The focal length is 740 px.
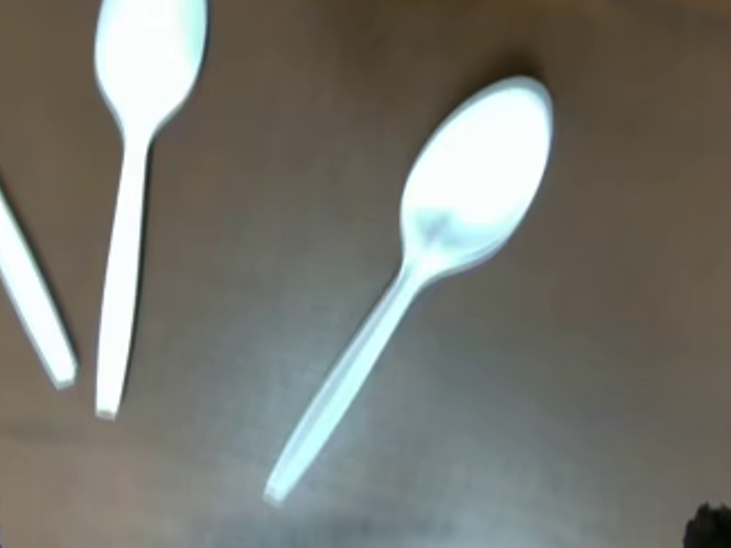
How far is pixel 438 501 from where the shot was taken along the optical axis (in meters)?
0.266

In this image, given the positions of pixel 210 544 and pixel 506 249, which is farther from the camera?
pixel 210 544

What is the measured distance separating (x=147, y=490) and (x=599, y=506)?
16.7cm

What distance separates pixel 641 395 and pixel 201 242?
0.161 meters

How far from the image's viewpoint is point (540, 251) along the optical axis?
9.71 inches

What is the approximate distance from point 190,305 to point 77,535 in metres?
0.108

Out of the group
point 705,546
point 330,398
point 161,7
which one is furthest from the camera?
point 330,398

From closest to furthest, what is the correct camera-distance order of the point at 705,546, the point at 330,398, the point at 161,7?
the point at 705,546
the point at 161,7
the point at 330,398

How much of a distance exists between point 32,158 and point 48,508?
0.447ft

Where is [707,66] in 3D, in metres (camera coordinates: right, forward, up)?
(0.106, 0.232, 0.064)

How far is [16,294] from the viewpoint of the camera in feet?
0.864

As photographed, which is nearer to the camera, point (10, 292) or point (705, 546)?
point (705, 546)

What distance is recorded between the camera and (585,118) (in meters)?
0.238

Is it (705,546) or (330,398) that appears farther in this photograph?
(330,398)

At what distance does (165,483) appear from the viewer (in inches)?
10.82

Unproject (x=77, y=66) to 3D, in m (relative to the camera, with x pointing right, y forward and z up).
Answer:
(-0.099, 0.248, 0.071)

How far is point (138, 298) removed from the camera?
26.2 centimetres

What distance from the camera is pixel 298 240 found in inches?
9.96

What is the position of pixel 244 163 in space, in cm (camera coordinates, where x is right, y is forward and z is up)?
(-4.2, 25.0, 3.8)

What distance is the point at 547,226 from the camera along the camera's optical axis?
245 millimetres

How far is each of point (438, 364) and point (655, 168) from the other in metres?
0.095

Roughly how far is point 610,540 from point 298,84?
0.634 feet

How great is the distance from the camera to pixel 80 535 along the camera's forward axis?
0.283 metres
